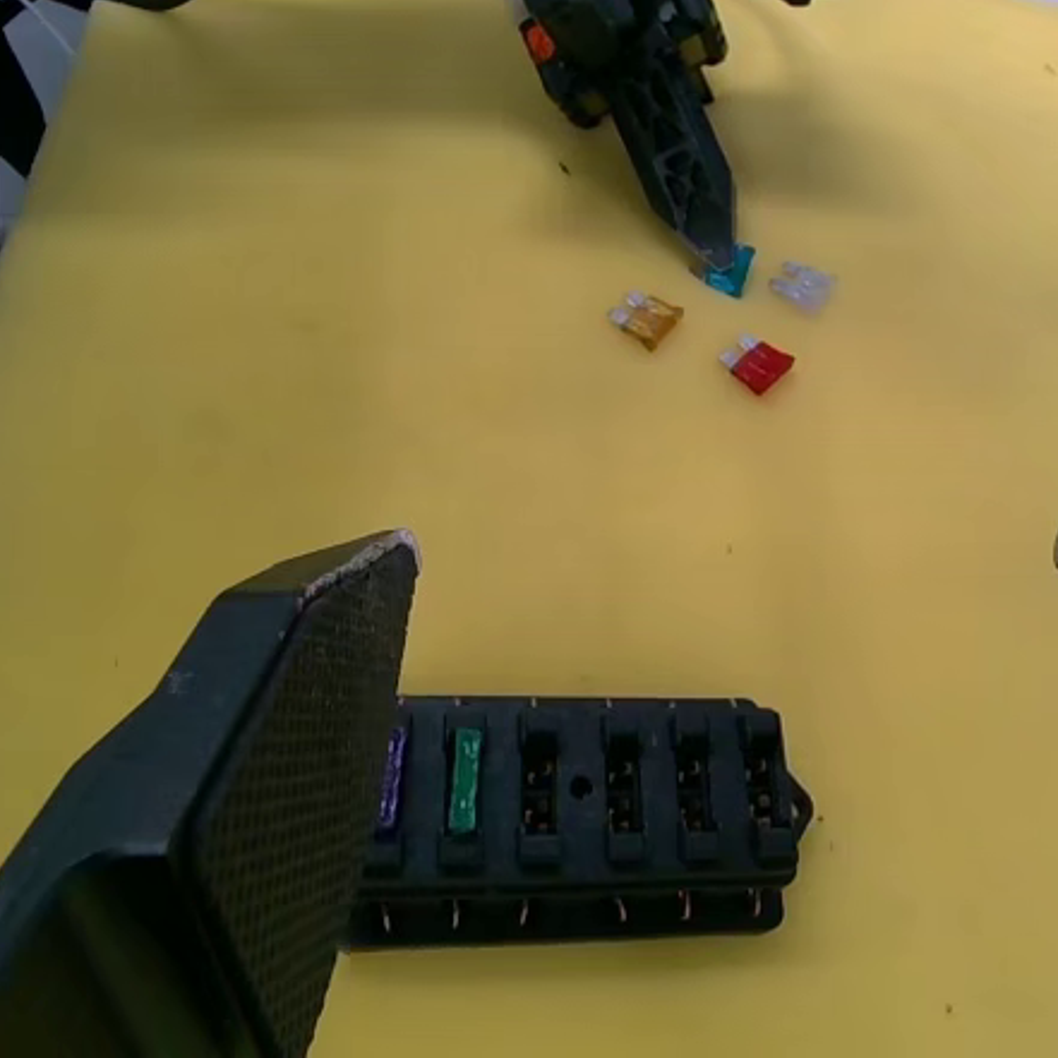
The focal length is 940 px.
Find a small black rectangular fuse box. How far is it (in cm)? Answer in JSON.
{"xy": [543, 819], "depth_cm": 18.2}
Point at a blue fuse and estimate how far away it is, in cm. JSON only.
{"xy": [723, 279], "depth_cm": 29.8}
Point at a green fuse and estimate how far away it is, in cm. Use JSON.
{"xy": [469, 740], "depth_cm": 18.6}
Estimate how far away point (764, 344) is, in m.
0.286
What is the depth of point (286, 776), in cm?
6.7
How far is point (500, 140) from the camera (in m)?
0.308
